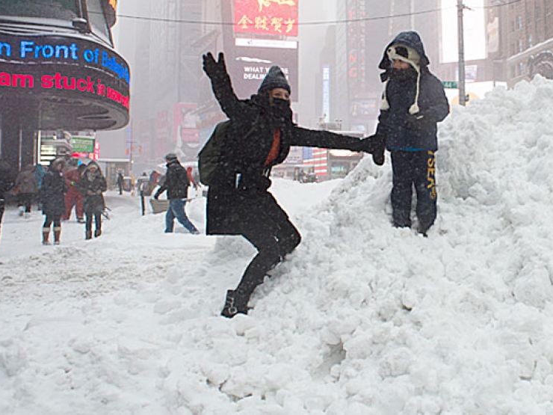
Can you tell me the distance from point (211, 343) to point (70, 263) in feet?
18.4

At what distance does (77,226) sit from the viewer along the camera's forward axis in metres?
14.8

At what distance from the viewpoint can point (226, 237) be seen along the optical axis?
205 inches

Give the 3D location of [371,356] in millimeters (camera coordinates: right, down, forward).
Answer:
(570, 896, 2889)

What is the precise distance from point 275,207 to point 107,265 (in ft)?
15.7

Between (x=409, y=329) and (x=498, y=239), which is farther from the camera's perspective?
(x=498, y=239)

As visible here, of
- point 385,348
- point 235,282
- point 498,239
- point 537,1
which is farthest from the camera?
point 537,1

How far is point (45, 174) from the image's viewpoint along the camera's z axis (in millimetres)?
10792

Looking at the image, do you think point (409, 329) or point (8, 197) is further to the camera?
point (8, 197)

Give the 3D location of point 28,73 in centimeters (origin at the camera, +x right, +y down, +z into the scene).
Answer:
(-1074, -578, 2116)

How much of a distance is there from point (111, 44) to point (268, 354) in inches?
1059

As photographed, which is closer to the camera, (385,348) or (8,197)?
(385,348)

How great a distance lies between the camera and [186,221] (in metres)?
11.4

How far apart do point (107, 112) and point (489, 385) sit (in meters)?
26.0

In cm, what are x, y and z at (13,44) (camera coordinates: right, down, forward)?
(-1132, -702, 2112)

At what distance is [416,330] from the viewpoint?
2943mm

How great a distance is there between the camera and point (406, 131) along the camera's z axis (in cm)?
406

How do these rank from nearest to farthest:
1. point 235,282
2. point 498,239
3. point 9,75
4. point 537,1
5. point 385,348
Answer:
point 385,348 < point 498,239 < point 235,282 < point 9,75 < point 537,1

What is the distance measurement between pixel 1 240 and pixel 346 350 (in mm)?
11056

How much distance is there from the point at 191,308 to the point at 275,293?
0.70 metres

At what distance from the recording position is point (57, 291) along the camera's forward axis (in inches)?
245

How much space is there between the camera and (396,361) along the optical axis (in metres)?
2.70

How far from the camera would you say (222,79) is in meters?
3.60
